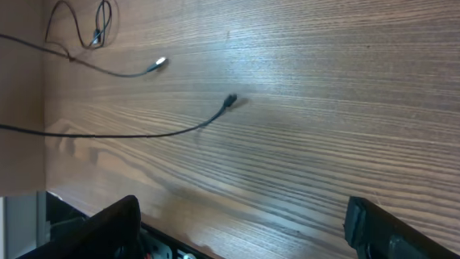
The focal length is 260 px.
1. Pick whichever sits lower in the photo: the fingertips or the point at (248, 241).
the point at (248, 241)
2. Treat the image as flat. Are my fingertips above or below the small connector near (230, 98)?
below
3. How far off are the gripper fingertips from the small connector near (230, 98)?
about 304 mm
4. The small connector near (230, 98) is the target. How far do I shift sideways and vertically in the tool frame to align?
27 mm left, 72 mm down
